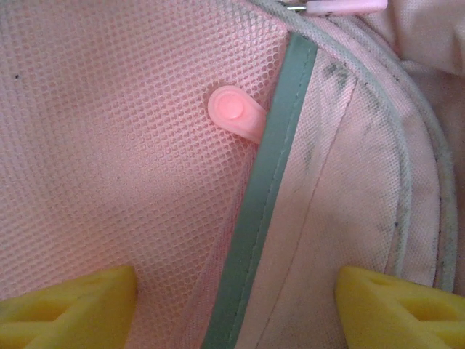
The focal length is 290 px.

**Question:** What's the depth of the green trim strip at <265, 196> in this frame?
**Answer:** around 0.091 m

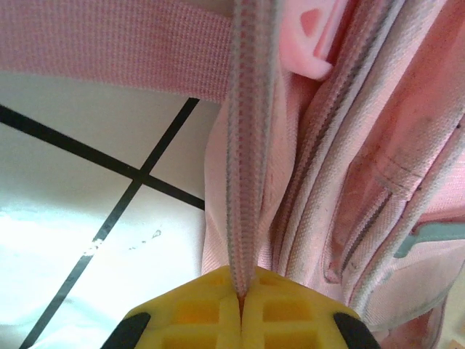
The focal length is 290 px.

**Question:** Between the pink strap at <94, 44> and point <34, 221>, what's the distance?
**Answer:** around 0.052 m

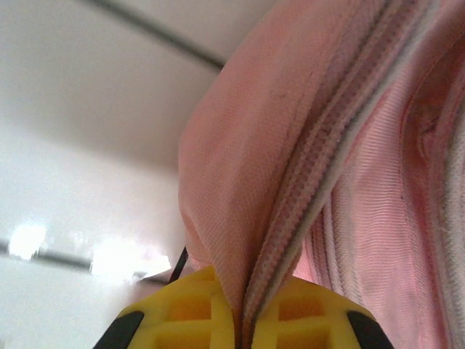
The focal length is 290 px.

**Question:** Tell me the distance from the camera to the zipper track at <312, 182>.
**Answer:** around 0.068 m

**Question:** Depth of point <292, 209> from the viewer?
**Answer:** around 0.068 m

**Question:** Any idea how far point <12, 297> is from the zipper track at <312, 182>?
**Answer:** around 0.133 m

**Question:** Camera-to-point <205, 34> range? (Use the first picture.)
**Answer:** around 0.087 m

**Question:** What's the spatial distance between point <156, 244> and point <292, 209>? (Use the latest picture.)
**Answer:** around 0.082 m

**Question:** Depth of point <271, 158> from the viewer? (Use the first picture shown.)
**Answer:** around 0.090 m

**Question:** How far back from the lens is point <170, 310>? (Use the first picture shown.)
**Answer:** around 0.094 m

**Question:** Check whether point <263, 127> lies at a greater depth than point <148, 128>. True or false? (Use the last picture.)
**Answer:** false

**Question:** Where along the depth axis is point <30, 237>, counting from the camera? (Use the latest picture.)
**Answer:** around 0.115 m

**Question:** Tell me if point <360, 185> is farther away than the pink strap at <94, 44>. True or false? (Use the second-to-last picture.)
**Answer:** true

